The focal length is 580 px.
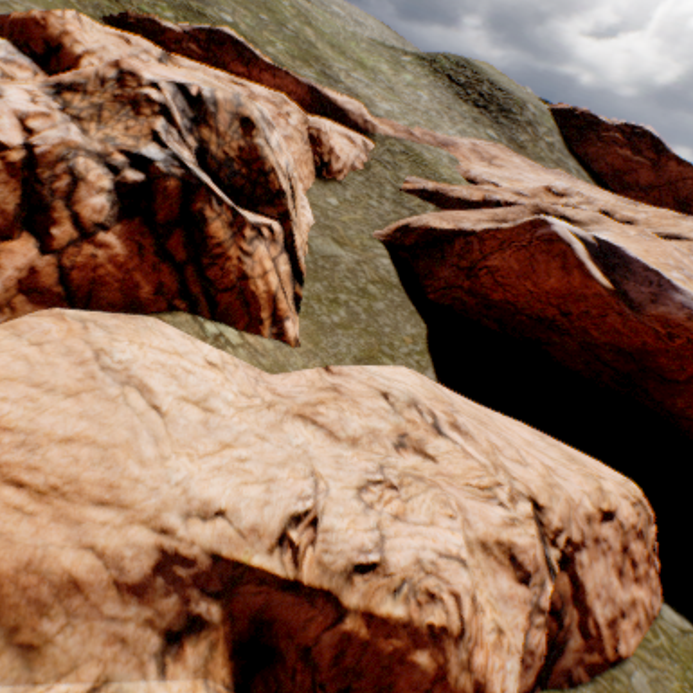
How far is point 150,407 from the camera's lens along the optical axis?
1138 centimetres

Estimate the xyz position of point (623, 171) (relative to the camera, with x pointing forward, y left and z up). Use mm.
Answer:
(63350, -29346, 19027)

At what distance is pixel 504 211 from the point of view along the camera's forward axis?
27052mm

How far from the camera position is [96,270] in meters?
13.5

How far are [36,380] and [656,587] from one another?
18.1 metres

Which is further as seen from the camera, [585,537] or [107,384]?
[585,537]

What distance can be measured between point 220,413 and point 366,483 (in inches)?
135

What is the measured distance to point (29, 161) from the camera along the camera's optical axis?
1271 centimetres

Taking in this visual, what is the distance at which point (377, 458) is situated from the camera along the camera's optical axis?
1330cm

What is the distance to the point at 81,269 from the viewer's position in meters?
13.2

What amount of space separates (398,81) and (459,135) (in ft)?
28.3

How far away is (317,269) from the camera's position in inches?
941

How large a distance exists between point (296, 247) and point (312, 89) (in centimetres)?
1875

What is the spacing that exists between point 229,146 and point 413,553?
1327 centimetres

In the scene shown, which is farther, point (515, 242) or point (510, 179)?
point (510, 179)

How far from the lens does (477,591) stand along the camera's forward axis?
1187 cm

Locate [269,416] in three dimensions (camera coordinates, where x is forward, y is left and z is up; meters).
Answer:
(13.13, 1.79, -1.52)

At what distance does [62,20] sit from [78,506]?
2194cm

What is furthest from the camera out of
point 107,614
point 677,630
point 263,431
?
point 677,630

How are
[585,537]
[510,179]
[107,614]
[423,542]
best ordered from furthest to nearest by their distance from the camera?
[510,179]
[585,537]
[423,542]
[107,614]

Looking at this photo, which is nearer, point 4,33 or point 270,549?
point 270,549

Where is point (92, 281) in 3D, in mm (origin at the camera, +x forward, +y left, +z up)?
(13439, 6233, 1608)

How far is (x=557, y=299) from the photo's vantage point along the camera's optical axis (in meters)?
24.1
